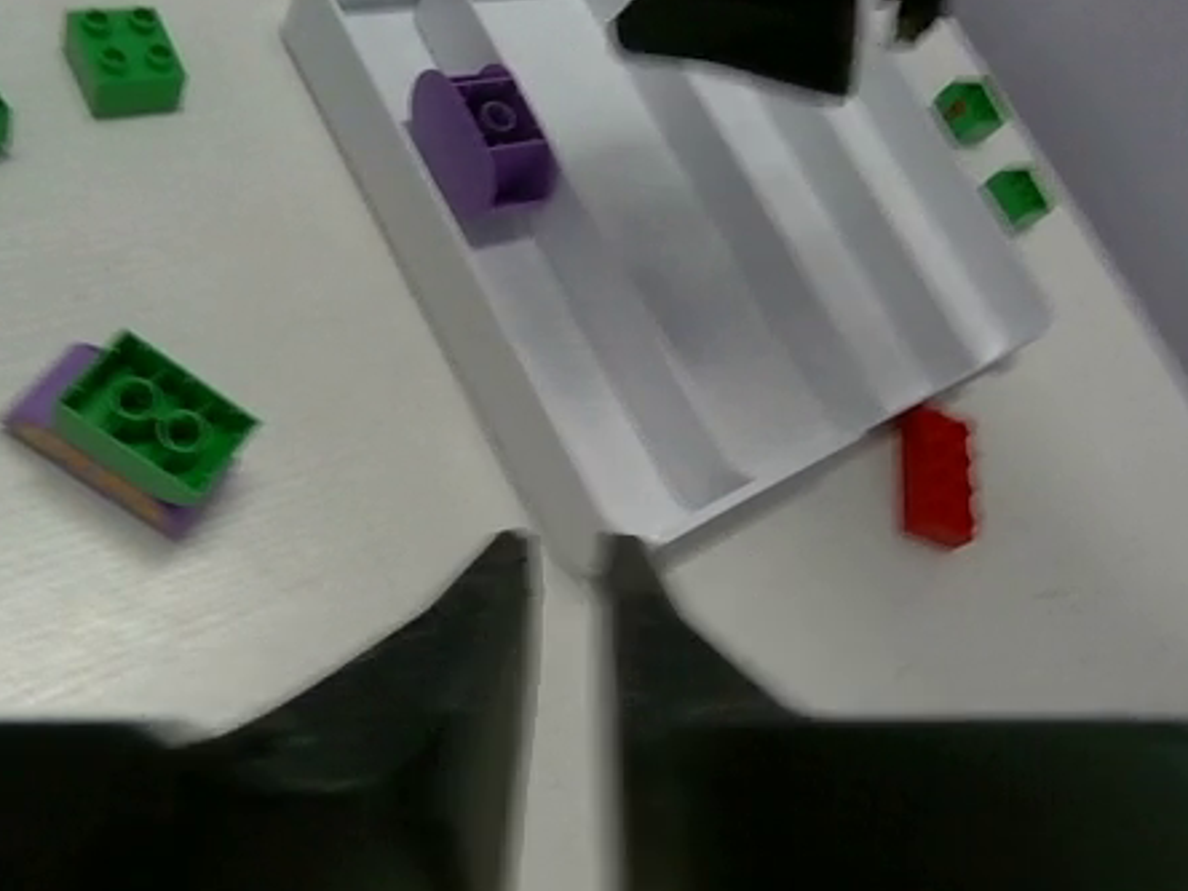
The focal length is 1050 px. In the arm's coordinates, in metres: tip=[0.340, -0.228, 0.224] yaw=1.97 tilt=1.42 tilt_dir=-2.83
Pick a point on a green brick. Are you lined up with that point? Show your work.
Green brick: pixel (137, 413)
Where the gripper would land if lowered straight down: (237, 796)
Error right in the picture: about -0.054 m
Error up in the picture: about 0.099 m
Picture right, in the arm's axes = (cos(yaw), sin(yaw)) = (cos(1.97), sin(1.97)) = (-0.389, 0.921)
Picture up, in the arm's axes = (-sin(yaw), cos(yaw)) = (-0.921, -0.389)
Move = error right * picture right + error up * picture up = -0.054 * (-0.389, 0.921) + 0.099 * (-0.921, -0.389) = (-0.070, -0.088) m
Goal = tip + move = (0.340, -0.228) + (-0.070, -0.088) = (0.270, -0.316) m
Length of the move = sqrt((-0.070)^2 + (-0.088)^2) = 0.112 m
Lined up (within 0.02 m)? 0.112 >= 0.02, so no
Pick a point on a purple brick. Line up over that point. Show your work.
Purple brick: pixel (25, 421)
Where the gripper would land if lowered straight down: (237, 796)
Error right in the picture: about -0.082 m
Error up in the picture: about 0.094 m
Picture right, in the arm's axes = (cos(yaw), sin(yaw)) = (cos(1.97), sin(1.97)) = (-0.389, 0.921)
Picture up, in the arm's axes = (-sin(yaw), cos(yaw)) = (-0.921, -0.389)
Move = error right * picture right + error up * picture up = -0.082 * (-0.389, 0.921) + 0.094 * (-0.921, -0.389) = (-0.055, -0.112) m
Goal = tip + move = (0.340, -0.228) + (-0.055, -0.112) = (0.285, -0.340) m
Length of the move = sqrt((-0.055)^2 + (-0.112)^2) = 0.125 m
Lined up before moving (within 0.02 m)? 0.125 >= 0.02, so no
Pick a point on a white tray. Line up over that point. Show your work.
White tray: pixel (758, 268)
Where the gripper would land if lowered straight down: (237, 796)
Error right in the picture: about 0.190 m
Error up in the picture: about 0.253 m
Picture right, in the arm's axes = (cos(yaw), sin(yaw)) = (cos(1.97), sin(1.97)) = (-0.389, 0.921)
Picture up, in the arm's axes = (-sin(yaw), cos(yaw)) = (-0.921, -0.389)
Move = error right * picture right + error up * picture up = 0.190 * (-0.389, 0.921) + 0.253 * (-0.921, -0.389) = (-0.307, 0.077) m
Goal = tip + move = (0.340, -0.228) + (-0.307, 0.077) = (0.033, -0.151) m
Length of the move = sqrt((-0.307)^2 + 0.077^2) = 0.317 m
Lined up before moving (within 0.02 m)? 0.317 >= 0.02, so no
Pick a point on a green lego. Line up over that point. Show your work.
Green lego: pixel (121, 54)
Where the gripper would land if lowered straight down: (237, 796)
Error right in the picture: about -0.088 m
Error up in the picture: about 0.234 m
Picture right, in the arm's axes = (cos(yaw), sin(yaw)) = (cos(1.97), sin(1.97)) = (-0.389, 0.921)
Picture up, in the arm's axes = (-sin(yaw), cos(yaw)) = (-0.921, -0.389)
Move = error right * picture right + error up * picture up = -0.088 * (-0.389, 0.921) + 0.234 * (-0.921, -0.389) = (-0.181, -0.172) m
Goal = tip + move = (0.340, -0.228) + (-0.181, -0.172) = (0.159, -0.400) m
Length of the move = sqrt((-0.181)^2 + (-0.172)^2) = 0.250 m
Lined up before moving (within 0.02 m)? 0.250 >= 0.02, so no
